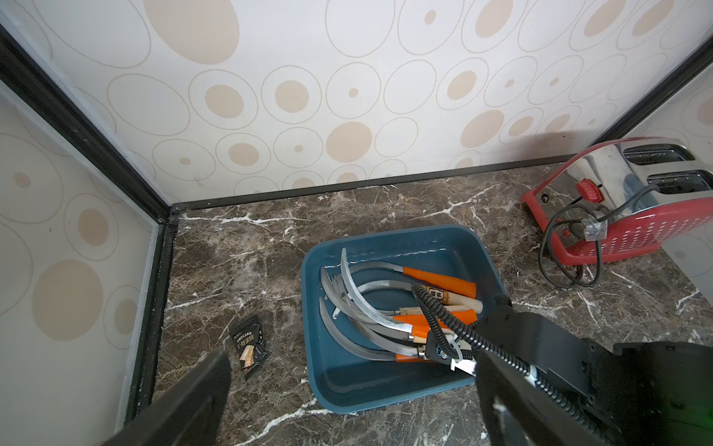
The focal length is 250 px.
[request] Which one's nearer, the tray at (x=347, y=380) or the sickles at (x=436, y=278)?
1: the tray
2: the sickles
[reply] 1
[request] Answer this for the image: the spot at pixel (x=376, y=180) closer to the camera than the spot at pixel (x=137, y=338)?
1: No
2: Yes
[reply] 1
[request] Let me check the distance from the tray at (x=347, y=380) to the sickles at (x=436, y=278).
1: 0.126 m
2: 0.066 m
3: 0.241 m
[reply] 3
